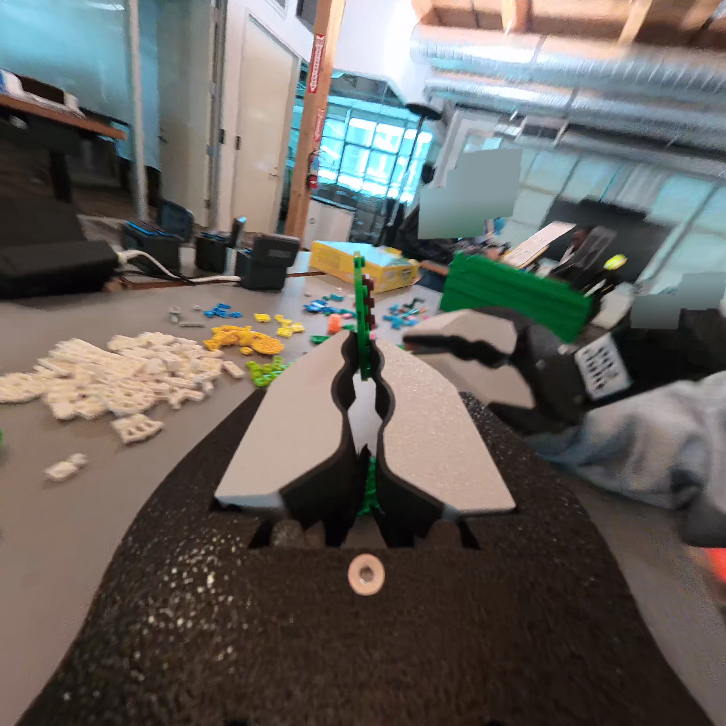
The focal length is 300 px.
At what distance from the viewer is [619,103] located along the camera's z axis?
12.081 ft

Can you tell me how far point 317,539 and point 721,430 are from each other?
35.7 centimetres

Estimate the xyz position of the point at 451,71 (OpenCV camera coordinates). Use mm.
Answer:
(1289, -4242, 4429)

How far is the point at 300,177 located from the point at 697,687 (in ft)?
13.513

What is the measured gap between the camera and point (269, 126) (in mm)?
4317

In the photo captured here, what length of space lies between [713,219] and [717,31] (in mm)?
2621

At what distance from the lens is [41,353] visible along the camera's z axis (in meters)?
0.229

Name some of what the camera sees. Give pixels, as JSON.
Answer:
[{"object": "small dark brown brick", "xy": [369, 292]}]

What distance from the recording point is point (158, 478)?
0.170 m

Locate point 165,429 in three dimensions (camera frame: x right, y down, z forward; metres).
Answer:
(-0.130, 0.044, 0.200)

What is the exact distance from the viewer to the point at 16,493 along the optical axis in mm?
144

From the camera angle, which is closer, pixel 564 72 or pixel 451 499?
pixel 451 499

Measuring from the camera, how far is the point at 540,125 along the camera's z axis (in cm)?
496.2

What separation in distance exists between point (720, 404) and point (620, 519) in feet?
0.496

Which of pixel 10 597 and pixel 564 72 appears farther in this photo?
pixel 564 72

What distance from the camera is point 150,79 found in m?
3.673

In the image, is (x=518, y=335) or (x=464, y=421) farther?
(x=518, y=335)

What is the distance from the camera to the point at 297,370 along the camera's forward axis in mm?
103
